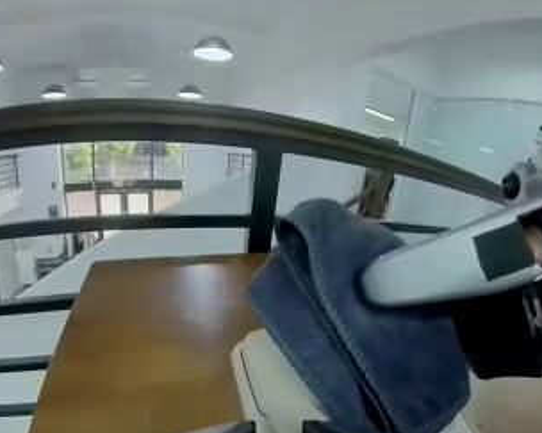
The depth of the dark metal railing near 65,125 is 439 mm.
The blue cloth near 361,312 is at a depth of 119 mm.
In camera coordinates, the point at 418,289 has a depth of 106 mm.
